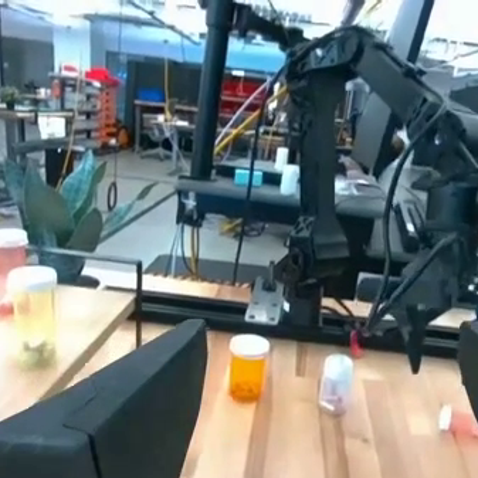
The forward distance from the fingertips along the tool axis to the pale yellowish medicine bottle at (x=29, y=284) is 0.156 metres.
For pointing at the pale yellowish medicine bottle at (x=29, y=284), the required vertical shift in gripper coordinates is down.
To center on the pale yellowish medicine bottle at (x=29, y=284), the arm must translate left.
